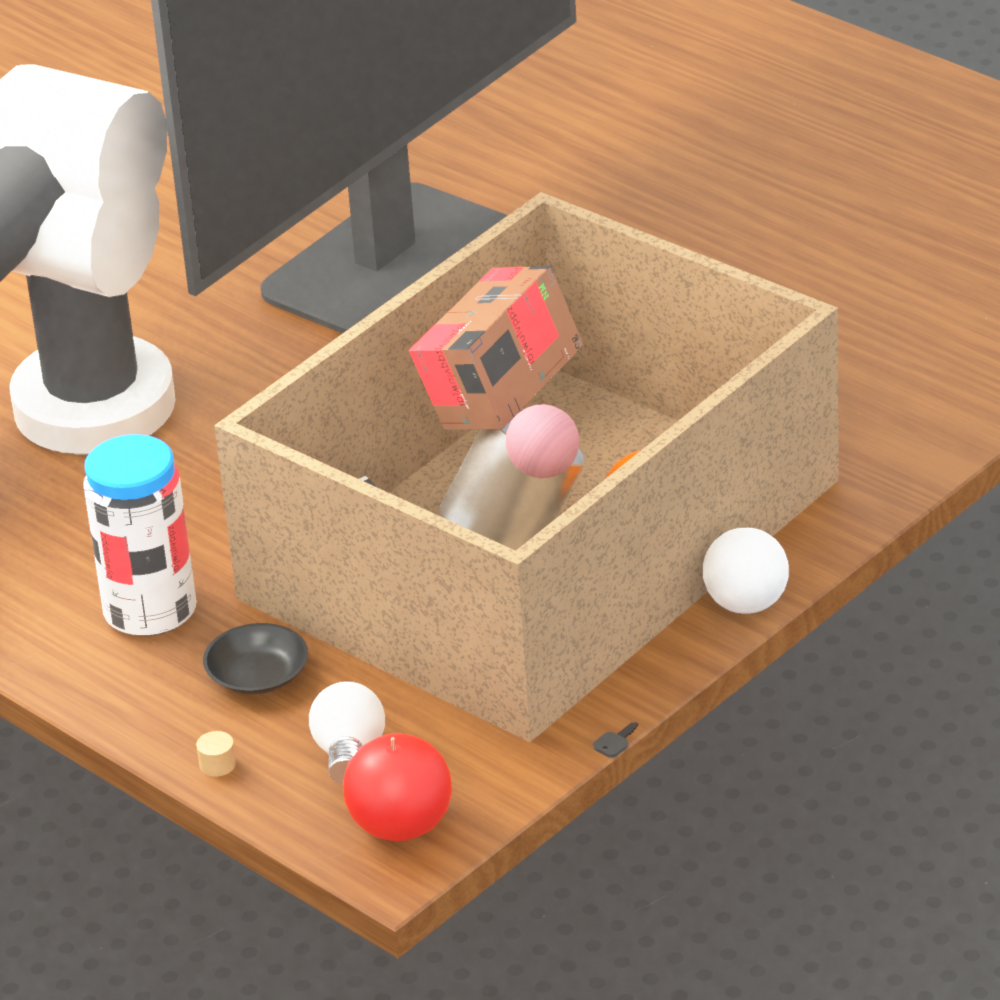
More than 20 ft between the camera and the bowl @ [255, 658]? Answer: no
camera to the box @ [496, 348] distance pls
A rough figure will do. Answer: 10 ft
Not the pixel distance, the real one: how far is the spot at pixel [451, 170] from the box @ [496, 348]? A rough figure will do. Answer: 2 ft
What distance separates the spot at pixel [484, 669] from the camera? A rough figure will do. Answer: 9 ft
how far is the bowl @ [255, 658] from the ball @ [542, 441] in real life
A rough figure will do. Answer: 1 ft
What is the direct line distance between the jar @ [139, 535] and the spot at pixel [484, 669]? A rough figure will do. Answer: 1 ft
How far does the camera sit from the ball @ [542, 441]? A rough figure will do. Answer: 10 ft
